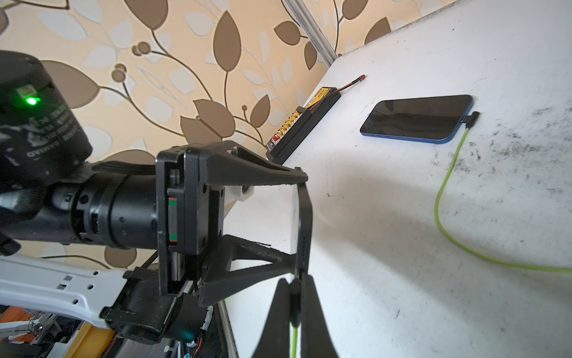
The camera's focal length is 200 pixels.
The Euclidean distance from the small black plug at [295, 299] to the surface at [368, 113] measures 0.39 m.
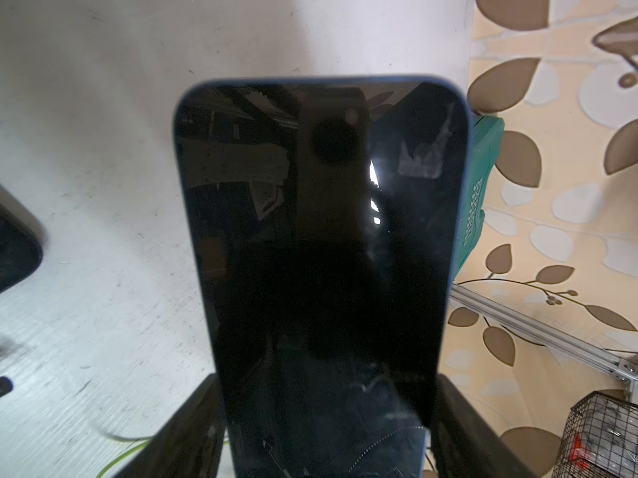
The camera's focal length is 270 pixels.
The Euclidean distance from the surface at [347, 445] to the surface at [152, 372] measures 0.14 m.
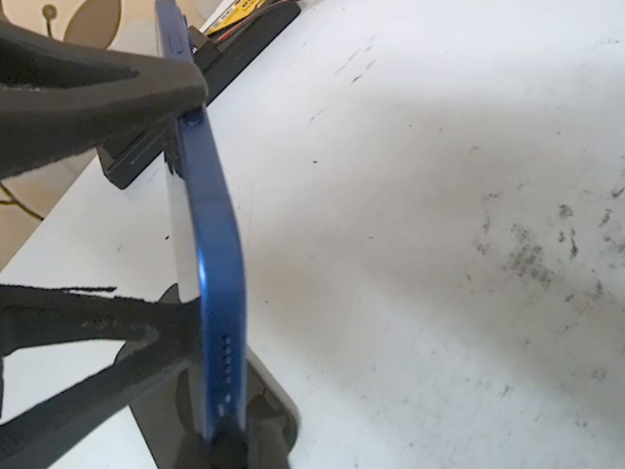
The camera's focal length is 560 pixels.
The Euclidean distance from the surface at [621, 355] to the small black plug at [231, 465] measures 0.19 m.
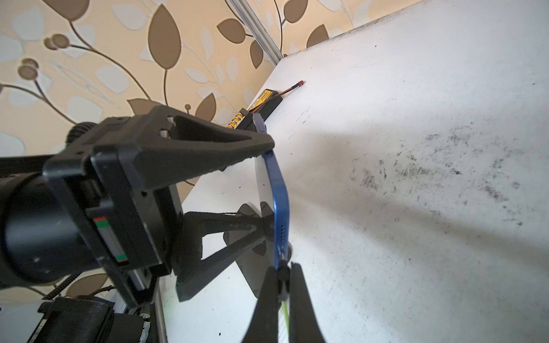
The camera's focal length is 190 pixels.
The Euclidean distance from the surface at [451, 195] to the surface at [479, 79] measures 0.14 m.
